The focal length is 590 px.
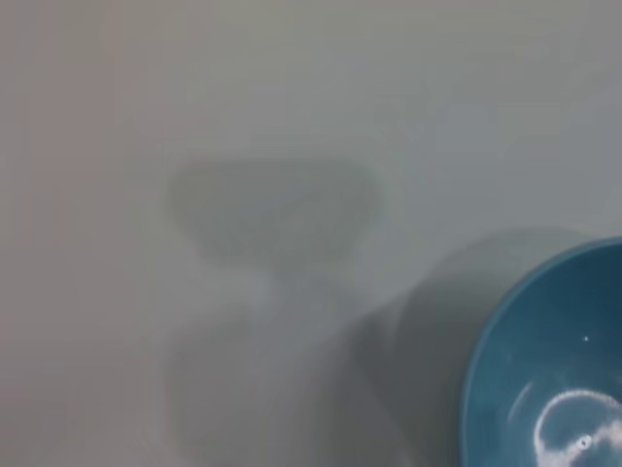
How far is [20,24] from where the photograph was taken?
0.32 metres

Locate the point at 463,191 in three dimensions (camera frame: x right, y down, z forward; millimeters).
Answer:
(78, -22, 292)

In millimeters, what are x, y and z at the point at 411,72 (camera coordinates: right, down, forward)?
(56, -86, 311)

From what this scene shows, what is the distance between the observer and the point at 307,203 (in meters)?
0.29

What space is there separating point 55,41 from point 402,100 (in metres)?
0.18

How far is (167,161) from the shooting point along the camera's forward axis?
0.29m

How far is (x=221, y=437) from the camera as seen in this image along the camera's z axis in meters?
0.26

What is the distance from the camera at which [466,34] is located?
0.32m

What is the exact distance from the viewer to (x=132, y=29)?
31.7 cm

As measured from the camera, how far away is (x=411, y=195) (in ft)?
0.95

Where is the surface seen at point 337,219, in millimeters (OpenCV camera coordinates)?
(16, -8, 286)

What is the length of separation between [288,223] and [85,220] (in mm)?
97

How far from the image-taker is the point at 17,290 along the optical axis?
0.27 m

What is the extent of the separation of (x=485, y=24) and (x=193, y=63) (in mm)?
157

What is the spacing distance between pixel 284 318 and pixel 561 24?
8.54 inches

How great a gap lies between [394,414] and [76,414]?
0.14 meters

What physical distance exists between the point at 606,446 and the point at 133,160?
25.0cm

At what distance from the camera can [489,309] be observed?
0.27 m
